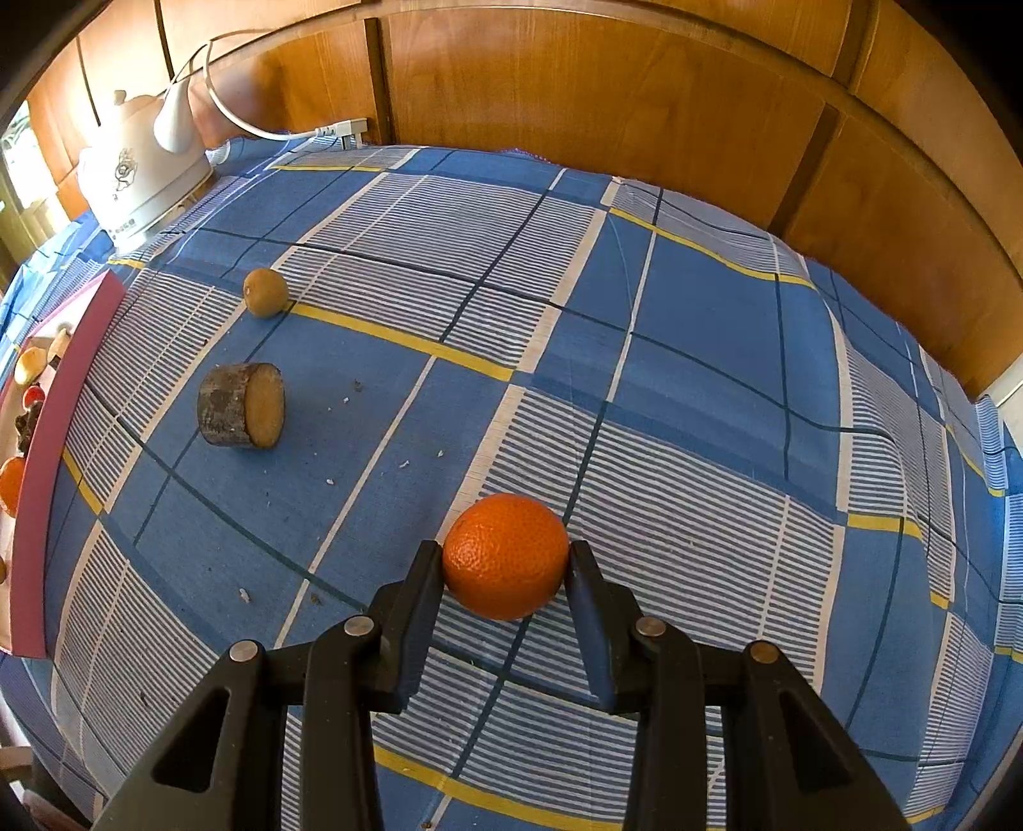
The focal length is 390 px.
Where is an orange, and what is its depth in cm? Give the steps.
Position in the image: (506, 549)
Edges: (446, 537), (562, 575)
Apparent span = sqrt((562 - 446)**2 + (575 - 537)**2) = 122 px
Actual span ~ 3.5 cm
Depth = focal length * actual span / apparent span = 390 * 3.5 / 122 = 11.2 cm
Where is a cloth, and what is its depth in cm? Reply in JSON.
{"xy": [758, 454], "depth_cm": 15.2}
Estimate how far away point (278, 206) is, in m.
0.23
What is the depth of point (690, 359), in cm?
17.3
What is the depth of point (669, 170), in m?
0.25
